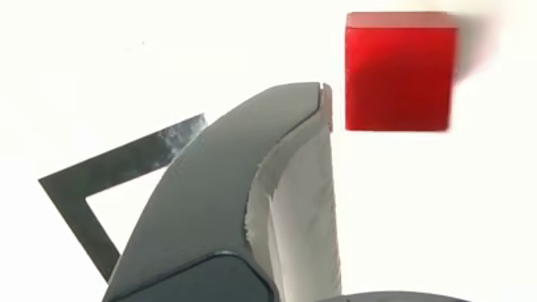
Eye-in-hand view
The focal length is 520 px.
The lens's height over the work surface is 22.3 cm.
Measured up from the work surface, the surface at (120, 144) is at 0.0 cm.
